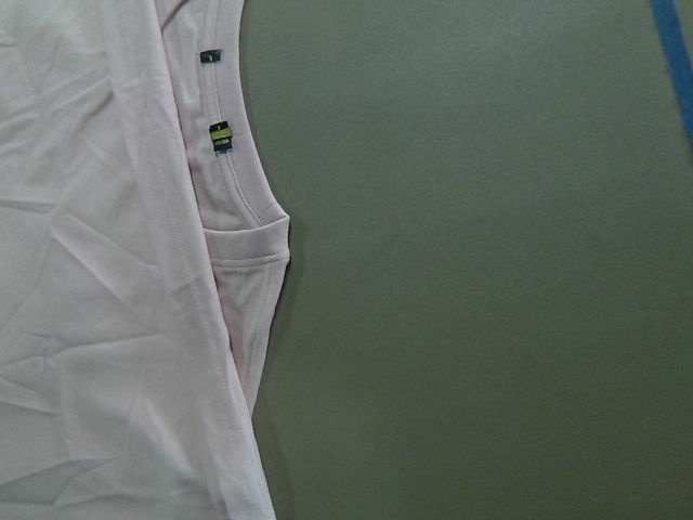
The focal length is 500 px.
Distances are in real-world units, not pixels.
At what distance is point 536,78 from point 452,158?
0.189 feet

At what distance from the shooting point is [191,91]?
0.987 ft

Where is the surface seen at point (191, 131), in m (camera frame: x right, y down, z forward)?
(-0.094, -0.076, 0.299)

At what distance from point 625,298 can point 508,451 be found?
9.3 cm

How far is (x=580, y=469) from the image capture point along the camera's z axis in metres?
0.237

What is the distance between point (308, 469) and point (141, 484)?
0.102 metres

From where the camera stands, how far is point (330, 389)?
26.9 cm

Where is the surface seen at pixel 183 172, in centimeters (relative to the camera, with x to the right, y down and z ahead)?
(-9.6, -5.0, 29.2)

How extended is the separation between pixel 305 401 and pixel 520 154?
0.563ft

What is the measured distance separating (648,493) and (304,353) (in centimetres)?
17.7

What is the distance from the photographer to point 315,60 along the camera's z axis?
0.284 meters

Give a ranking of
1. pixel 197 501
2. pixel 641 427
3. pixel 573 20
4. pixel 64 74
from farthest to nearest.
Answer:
pixel 64 74, pixel 197 501, pixel 573 20, pixel 641 427

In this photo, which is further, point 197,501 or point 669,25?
point 197,501

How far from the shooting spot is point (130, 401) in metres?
0.295

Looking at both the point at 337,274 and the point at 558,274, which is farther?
the point at 337,274

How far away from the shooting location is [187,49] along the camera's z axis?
0.304 m

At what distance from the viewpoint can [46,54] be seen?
0.327 metres

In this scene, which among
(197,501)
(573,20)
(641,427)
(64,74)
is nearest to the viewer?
(641,427)

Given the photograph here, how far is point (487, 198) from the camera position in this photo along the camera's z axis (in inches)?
10.09

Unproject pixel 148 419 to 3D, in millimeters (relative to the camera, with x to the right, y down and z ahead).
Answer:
(-116, 94, 291)

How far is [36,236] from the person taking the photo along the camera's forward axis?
1.041 ft

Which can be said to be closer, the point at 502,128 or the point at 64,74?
the point at 502,128

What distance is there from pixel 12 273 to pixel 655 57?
15.24 inches
